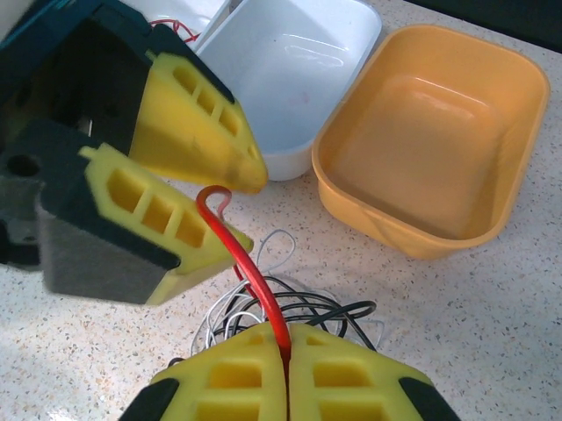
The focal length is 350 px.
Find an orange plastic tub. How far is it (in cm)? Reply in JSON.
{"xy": [420, 158], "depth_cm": 36.0}
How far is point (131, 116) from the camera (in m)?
0.131
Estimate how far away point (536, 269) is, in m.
0.305
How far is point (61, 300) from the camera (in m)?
0.305
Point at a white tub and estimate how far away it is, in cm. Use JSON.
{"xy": [290, 56], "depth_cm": 44.0}
